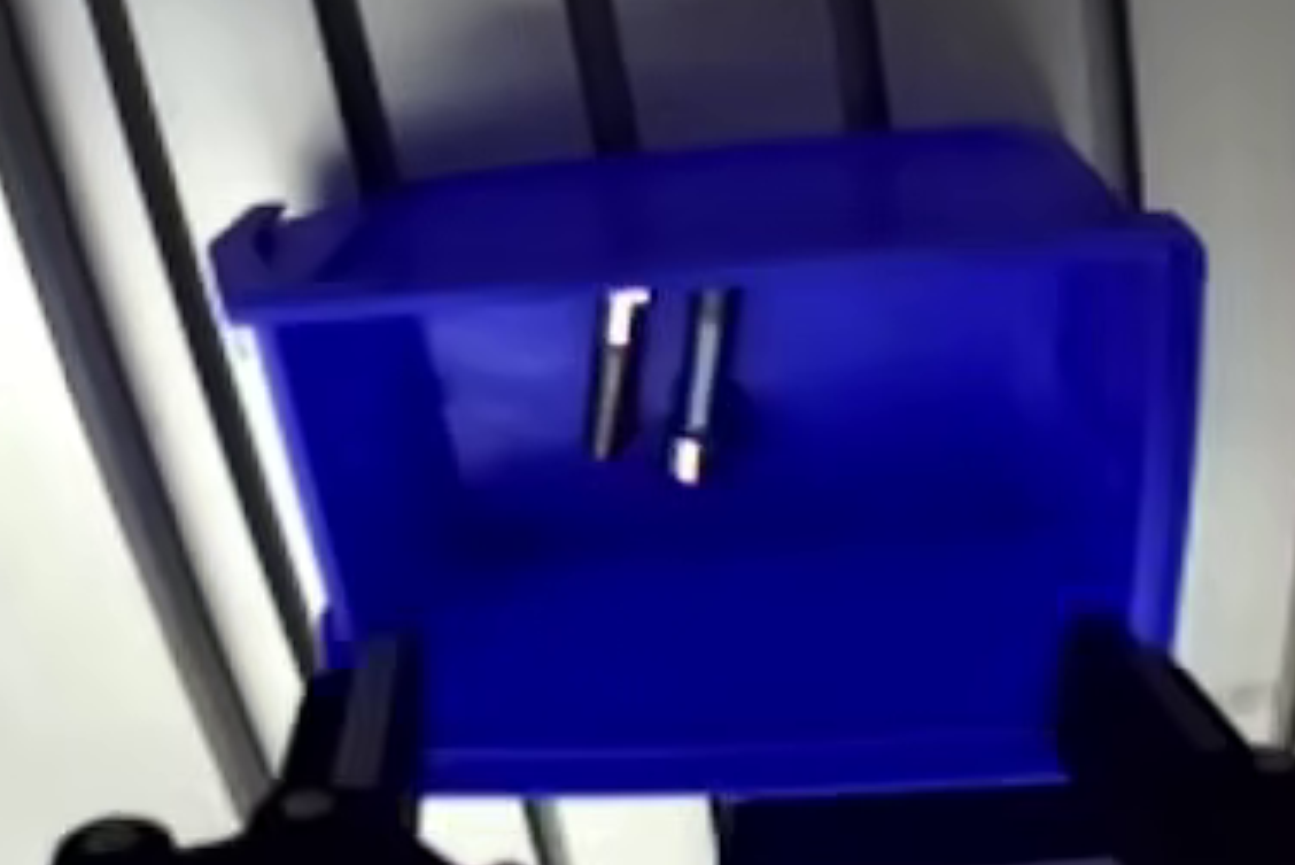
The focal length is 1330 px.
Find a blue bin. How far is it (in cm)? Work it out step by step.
Pixel: (773, 632)
Endpoints: (699, 152), (749, 795)
Size in pixels = √((749 - 699)² + (795 - 152)²) = 645 px
True size ≈ 11.9 cm
Distance = focal length × true size / size in pixels = 1330 × 11.9 / 645 = 24.5 cm
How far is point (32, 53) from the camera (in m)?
0.265
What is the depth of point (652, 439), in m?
0.279
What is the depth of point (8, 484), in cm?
30.8
